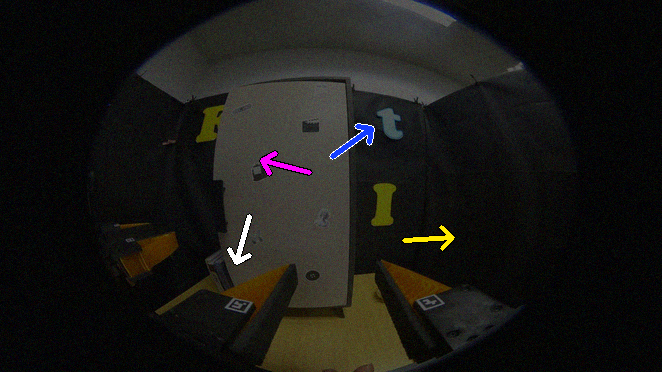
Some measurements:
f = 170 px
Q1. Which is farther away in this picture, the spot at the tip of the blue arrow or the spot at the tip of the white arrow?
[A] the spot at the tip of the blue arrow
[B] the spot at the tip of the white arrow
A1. A

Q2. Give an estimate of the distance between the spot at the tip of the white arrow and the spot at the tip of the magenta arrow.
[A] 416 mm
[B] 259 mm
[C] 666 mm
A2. B

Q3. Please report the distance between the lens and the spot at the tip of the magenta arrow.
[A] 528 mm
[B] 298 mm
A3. B

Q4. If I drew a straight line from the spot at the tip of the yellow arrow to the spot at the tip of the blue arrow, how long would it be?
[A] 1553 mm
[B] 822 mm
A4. B

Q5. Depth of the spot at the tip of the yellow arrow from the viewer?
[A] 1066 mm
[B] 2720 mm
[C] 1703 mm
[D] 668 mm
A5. D

